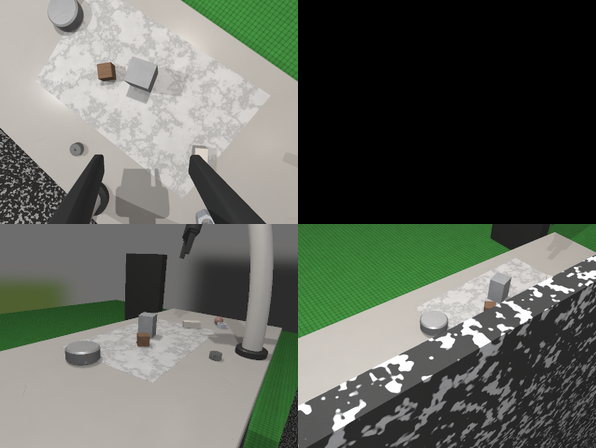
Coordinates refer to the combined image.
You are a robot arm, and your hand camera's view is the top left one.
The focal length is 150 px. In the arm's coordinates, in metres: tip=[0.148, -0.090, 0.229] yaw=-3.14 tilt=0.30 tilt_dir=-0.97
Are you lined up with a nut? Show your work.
Nut: pixel (203, 215)
Going straight down, the gripper lands at: (157, 123)
Error right in the image ≈ 0.110 m
Error up in the image ≈ -0.208 m
Image right, in the arm's axes = (cos(yaw), sin(yaw)) = (cos(-3.14), sin(-3.14)) = (-1.000, -0.002)
Image up, in the arm's axes = (-sin(yaw), cos(yaw)) = (0.002, -1.000)
Move = error right · image right + error up · image up = 0.110 · (-1.000, -0.002) + (-0.208) · (0.002, -1.000) = (-0.110, 0.208) m
New position = tip + move = (0.148, -0.090) + (-0.110, 0.208) = (0.038, 0.118) m
Distance to move = √((-0.110)² + 0.208²) = 0.235 m
Lined up (within 0.02 m)? 0.235 ≥ 0.02, so no
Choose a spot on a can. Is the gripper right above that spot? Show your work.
Can: pixel (65, 14)
Going straight down, the gripper lands at: (157, 123)
Error right in the image ≈ -0.225 m
Error up in the image ≈ 0.269 m
Image right, in the arm's axes = (cos(yaw), sin(yaw)) = (cos(-3.14), sin(-3.14)) = (-1.000, -0.002)
Image up, in the arm's axes = (-sin(yaw), cos(yaw)) = (0.002, -1.000)
Move = error right · image right + error up · image up = -0.225 · (-1.000, -0.002) + 0.269 · (0.002, -1.000) = (0.226, -0.269) m
New position = tip + move = (0.148, -0.090) + (0.226, -0.269) = (0.374, -0.359) m
Distance to move = √(0.226² + (-0.269)²) = 0.351 m
Lined up (within 0.02 m)? 0.351 ≥ 0.02, so no
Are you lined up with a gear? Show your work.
Gear: pixel (76, 148)
Going straight down, the gripper lands at: (157, 123)
Error right in the image ≈ -0.207 m
Error up in the image ≈ -0.071 m
Image right, in the arm's axes = (cos(yaw), sin(yaw)) = (cos(-3.14), sin(-3.14)) = (-1.000, -0.002)
Image up, in the arm's axes = (-sin(yaw), cos(yaw)) = (0.002, -1.000)
Move = error right · image right + error up · image up = -0.207 · (-1.000, -0.002) + (-0.071) · (0.002, -1.000) = (0.207, 0.071) m
New position = tip + move = (0.148, -0.090) + (0.207, 0.071) = (0.355, -0.019) m
Distance to move = √(0.207² + 0.071²) = 0.219 m
Lined up (within 0.02 m)? 0.219 ≥ 0.02, so no
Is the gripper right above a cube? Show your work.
Cube: pixel (106, 71)
Going straight down, the gripper lands at: (157, 123)
Error right in the image ≈ -0.119 m
Error up in the image ≈ 0.125 m
Image right, in the arm's axes = (cos(yaw), sin(yaw)) = (cos(-3.14), sin(-3.14)) = (-1.000, -0.002)
Image up, in the arm's axes = (-sin(yaw), cos(yaw)) = (0.002, -1.000)
Move = error right · image right + error up · image up = -0.119 · (-1.000, -0.002) + 0.125 · (0.002, -1.000) = (0.119, -0.125) m
New position = tip + move = (0.148, -0.090) + (0.119, -0.125) = (0.267, -0.215) m
Distance to move = √(0.119² + (-0.125)²) = 0.173 m
Lined up (within 0.02 m)? 0.173 ≥ 0.02, so no
